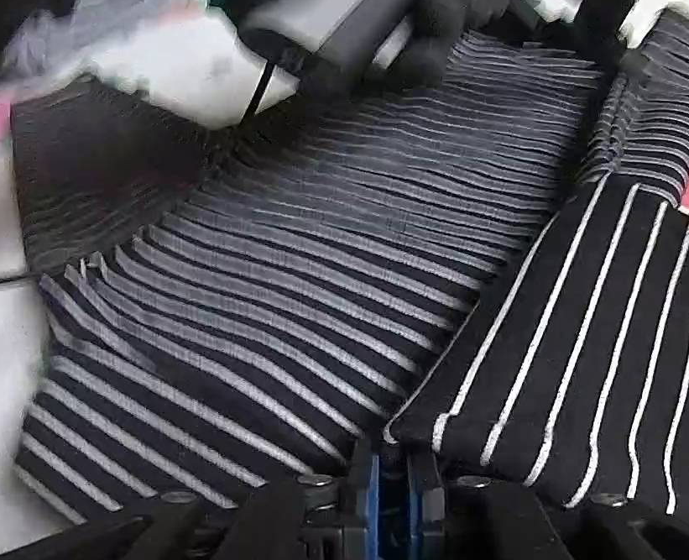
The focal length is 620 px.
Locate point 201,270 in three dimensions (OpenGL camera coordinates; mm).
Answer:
(-59, 4, -256)

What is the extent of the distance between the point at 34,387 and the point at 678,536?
0.25 meters

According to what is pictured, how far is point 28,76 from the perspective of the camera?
0.60 metres

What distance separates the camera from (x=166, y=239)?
0.28 m

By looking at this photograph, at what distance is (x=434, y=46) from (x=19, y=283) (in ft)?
0.80

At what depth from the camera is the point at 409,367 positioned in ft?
0.65

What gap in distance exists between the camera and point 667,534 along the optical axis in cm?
7.4

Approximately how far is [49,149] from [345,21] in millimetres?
309

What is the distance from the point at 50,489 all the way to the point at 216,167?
0.19 m

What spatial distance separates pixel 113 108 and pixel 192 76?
0.08m

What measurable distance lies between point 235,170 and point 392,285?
130 mm

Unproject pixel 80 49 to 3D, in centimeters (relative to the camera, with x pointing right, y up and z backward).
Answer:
(-29.9, 26.0, -62.5)

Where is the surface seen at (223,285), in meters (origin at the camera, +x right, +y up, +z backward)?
(-0.048, -0.002, -0.246)

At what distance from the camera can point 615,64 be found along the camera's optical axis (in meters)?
0.30

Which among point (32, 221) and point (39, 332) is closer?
point (39, 332)

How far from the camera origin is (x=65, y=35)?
60.4 centimetres

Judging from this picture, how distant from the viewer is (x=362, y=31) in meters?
0.19

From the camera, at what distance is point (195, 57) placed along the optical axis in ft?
1.76

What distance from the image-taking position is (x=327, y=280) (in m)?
0.24
